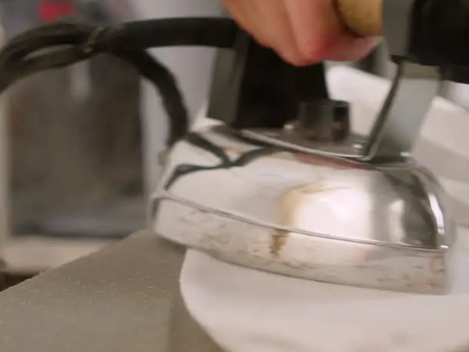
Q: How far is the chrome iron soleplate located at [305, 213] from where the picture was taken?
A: Close to 28.9 inches.
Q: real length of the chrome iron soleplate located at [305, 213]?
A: Looks like 7.5 inches.
